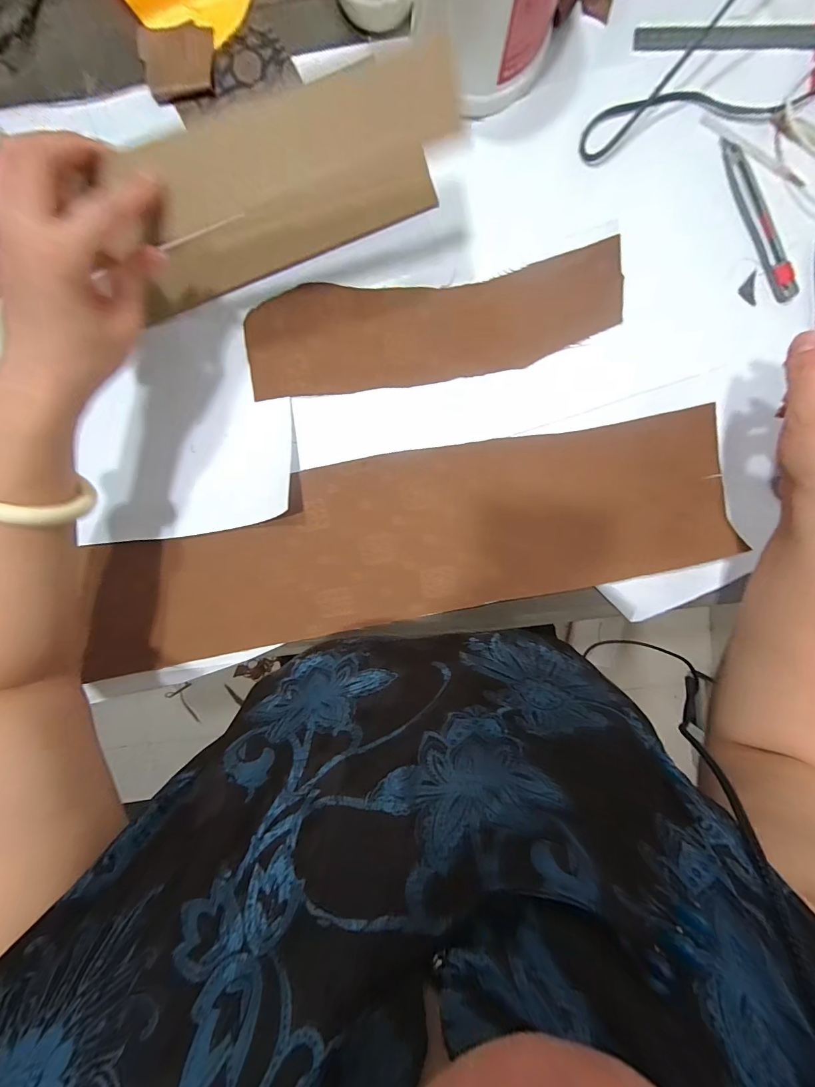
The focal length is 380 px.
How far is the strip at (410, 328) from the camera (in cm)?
36.4
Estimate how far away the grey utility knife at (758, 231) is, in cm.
34.9
